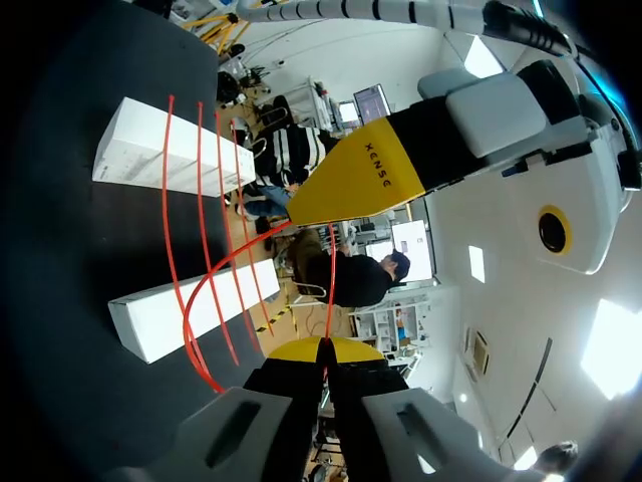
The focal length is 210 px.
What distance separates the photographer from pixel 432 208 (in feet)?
16.654

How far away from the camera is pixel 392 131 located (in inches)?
2.08

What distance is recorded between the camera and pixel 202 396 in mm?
247

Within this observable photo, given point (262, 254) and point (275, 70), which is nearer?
point (262, 254)

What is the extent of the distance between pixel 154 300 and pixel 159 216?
0.181 m

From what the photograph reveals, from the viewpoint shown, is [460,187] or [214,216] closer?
[214,216]

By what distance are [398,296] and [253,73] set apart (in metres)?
4.924

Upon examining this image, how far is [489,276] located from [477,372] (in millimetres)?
1940

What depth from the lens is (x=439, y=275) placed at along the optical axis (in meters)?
5.269

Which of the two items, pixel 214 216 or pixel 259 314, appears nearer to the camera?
pixel 214 216

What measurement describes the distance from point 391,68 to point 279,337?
3.887 m

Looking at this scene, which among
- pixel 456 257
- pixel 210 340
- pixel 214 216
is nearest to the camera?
pixel 210 340

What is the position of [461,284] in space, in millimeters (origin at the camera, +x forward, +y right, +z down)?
(3786, 2883, 824)

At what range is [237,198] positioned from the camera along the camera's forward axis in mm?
1624

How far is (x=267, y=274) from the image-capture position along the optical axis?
1.174ft

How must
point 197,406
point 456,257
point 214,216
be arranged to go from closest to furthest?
point 197,406 < point 214,216 < point 456,257

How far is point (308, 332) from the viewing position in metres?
2.390

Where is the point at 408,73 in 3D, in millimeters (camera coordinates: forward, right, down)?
(2399, 1343, -2806)

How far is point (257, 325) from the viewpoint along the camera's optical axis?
1.544 meters

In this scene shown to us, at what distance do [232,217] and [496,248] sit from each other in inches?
126.32

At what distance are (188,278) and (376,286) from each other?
1.196 metres

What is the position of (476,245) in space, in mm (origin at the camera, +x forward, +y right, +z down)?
(2907, 2532, -7)

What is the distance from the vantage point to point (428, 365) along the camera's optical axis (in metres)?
4.106
